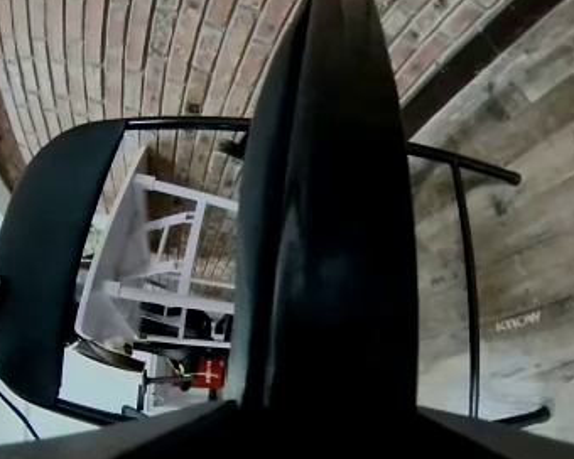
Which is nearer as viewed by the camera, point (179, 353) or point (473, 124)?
point (473, 124)

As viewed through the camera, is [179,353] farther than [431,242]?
Yes

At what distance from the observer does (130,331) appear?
93.3cm

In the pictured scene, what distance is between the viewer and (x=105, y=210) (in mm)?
1069

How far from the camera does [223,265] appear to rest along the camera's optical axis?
1503 mm

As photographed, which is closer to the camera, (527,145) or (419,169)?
(527,145)

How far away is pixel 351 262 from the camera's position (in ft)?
0.248

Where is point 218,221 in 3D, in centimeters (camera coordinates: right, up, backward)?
(-30.4, 3.7, -114.9)

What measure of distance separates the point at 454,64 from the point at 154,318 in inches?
57.76

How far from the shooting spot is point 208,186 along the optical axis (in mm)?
966

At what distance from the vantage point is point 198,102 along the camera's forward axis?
0.688 metres

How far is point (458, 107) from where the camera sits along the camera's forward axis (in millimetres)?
572

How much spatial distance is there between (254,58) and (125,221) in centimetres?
58.5

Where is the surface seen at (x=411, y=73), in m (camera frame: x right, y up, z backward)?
(0.302, 0.412, -0.581)

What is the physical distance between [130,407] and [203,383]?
27.54 inches

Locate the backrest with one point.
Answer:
[49,255]

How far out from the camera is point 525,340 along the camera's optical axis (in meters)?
0.295

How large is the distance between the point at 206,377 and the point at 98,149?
2390mm
